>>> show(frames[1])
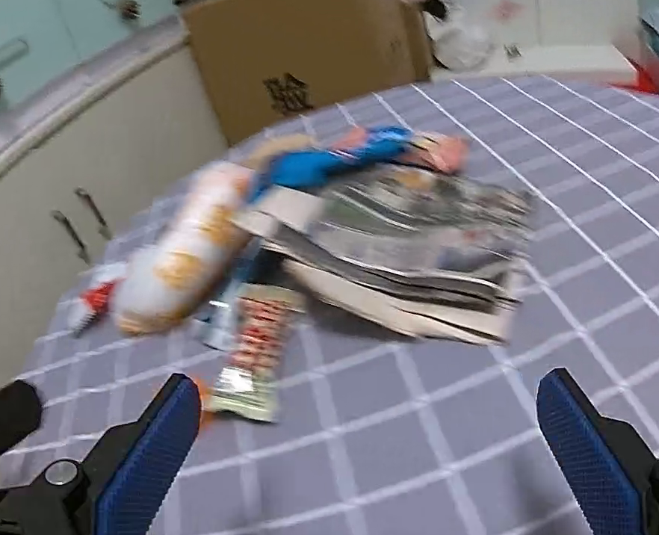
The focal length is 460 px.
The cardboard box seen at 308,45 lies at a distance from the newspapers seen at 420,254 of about 861 mm.
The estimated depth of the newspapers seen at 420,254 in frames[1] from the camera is 222 mm.
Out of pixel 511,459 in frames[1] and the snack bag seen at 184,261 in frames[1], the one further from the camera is the snack bag seen at 184,261 in frames[1].
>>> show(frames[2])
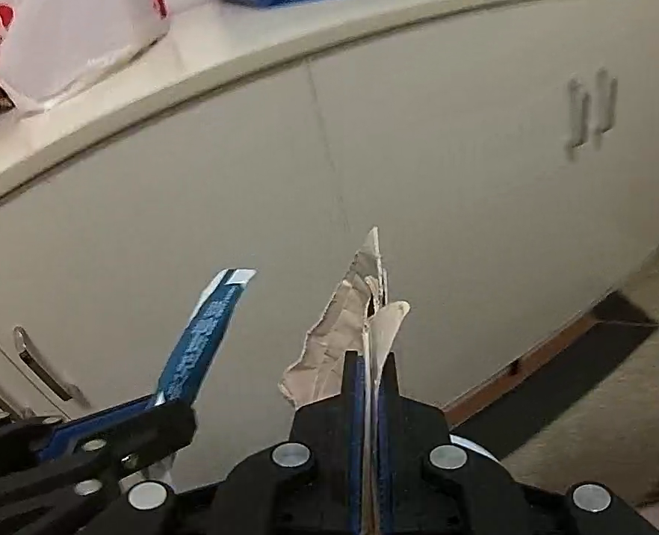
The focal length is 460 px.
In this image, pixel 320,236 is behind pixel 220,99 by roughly 127 mm.
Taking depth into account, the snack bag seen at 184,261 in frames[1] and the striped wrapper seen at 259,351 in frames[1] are 74 mm apart.
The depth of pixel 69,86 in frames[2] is 394 mm.
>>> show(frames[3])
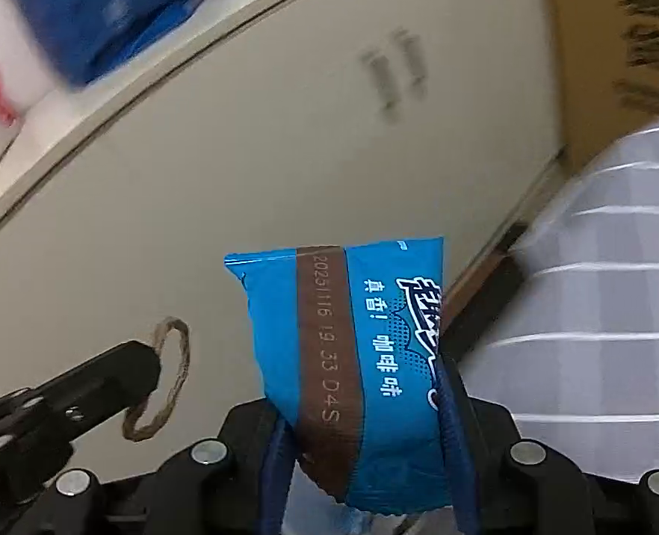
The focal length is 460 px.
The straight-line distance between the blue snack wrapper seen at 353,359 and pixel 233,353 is 571 mm.
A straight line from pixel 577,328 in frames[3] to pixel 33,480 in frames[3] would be 184 mm long.
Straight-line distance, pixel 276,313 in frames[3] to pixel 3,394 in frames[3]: 511 mm.
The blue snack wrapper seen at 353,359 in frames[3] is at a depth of 115 mm.
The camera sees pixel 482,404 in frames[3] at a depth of 98 mm.
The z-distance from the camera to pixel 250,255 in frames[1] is 268 mm.
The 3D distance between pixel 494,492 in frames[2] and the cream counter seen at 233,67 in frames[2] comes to 347 mm.
